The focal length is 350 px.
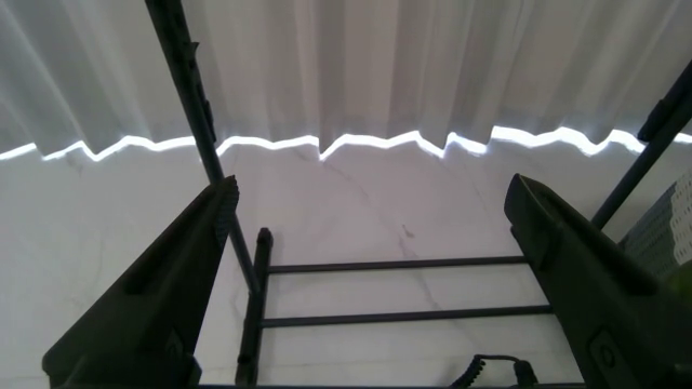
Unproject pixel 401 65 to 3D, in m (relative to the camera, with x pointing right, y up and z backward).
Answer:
(0.192, 0.433, -1.148)

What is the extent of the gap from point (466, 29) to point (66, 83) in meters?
1.25

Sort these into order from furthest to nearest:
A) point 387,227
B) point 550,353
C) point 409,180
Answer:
1. point 409,180
2. point 387,227
3. point 550,353

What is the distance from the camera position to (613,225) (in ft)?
3.36

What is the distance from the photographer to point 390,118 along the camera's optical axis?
1.28 m

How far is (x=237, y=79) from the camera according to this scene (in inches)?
45.58

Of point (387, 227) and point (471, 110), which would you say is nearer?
point (387, 227)

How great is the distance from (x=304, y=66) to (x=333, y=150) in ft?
1.02

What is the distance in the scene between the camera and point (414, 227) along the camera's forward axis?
1.02 meters

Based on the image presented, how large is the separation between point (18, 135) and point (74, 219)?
0.47 meters

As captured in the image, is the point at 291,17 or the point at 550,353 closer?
the point at 550,353

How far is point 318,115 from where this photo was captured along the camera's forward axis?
1.20m

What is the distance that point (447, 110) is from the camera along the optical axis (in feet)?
3.95

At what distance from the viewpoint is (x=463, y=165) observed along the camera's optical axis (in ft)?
4.07

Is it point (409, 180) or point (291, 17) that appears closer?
point (291, 17)

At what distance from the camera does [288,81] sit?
116.7cm

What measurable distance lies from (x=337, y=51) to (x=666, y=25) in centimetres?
100.7

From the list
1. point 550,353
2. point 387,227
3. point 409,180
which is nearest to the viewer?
point 550,353

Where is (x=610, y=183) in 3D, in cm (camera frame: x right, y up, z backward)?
(90.5, 4.7, -118.0)

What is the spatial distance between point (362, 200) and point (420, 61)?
0.50 m

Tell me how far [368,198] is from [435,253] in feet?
0.91

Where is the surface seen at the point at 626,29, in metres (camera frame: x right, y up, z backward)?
(0.895, 0.530, -1.099)

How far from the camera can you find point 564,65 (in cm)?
116.4
